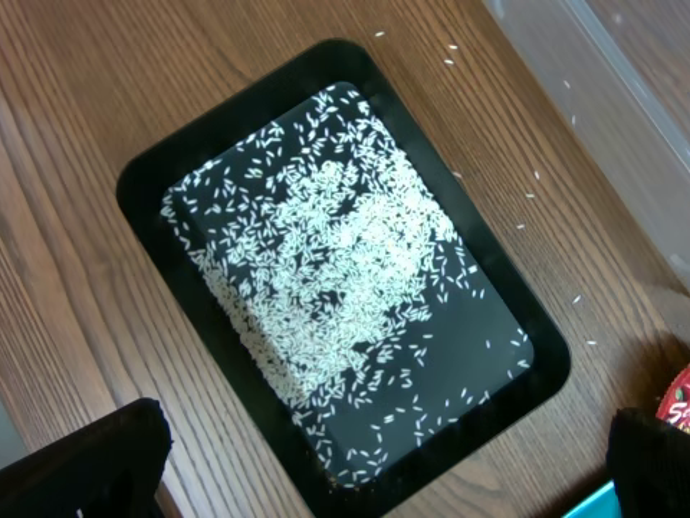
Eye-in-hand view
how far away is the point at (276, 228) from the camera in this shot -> Approx. 33.5 cm
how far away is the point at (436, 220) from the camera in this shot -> Approx. 32.7 cm
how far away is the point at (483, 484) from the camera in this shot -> Approx. 31.1 cm
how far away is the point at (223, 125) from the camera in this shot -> Approx. 32.4 cm
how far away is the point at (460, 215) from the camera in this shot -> Approx. 32.1 cm
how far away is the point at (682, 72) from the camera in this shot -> Approx. 32.7 cm
